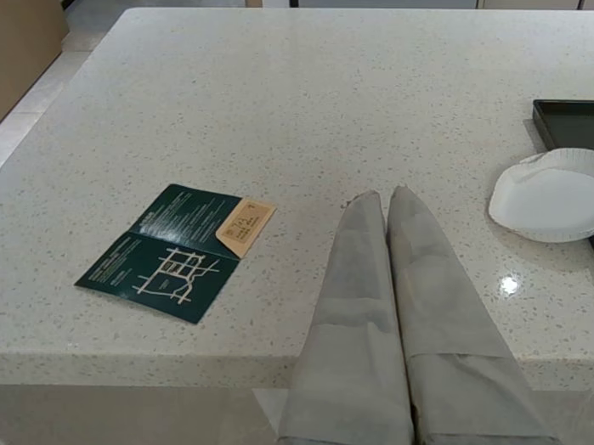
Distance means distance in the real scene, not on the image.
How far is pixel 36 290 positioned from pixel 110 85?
0.31m

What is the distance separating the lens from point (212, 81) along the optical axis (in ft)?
2.07

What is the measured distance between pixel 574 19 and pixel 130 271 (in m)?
0.68

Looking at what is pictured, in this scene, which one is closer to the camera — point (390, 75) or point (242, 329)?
point (242, 329)

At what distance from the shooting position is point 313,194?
47.0cm

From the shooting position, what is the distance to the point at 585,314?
362 mm

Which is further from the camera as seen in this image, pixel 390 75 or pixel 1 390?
pixel 390 75

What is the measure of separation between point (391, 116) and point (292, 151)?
11.7 cm

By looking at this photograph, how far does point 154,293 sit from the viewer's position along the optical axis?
384 millimetres

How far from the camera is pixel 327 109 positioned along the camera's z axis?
1.900 ft

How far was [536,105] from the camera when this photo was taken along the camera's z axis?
0.54 metres

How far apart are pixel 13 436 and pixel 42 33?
2342 mm

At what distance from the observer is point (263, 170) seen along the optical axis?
498 millimetres

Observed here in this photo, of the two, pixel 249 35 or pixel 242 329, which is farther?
pixel 249 35

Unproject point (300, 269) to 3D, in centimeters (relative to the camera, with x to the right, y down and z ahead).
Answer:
(0.3, 3.4, 40.3)

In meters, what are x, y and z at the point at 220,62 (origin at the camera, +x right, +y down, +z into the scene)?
(-0.089, -0.189, 0.670)

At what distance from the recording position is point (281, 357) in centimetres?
34.7

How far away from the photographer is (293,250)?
41.7 cm

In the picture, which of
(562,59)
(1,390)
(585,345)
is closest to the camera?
(585,345)

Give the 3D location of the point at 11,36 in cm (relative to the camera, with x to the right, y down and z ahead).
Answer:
(-105.2, -68.6, 213.9)

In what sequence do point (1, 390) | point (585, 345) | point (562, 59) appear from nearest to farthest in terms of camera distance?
point (585, 345), point (1, 390), point (562, 59)

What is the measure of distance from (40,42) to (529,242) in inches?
95.60

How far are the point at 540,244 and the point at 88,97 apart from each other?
474 mm
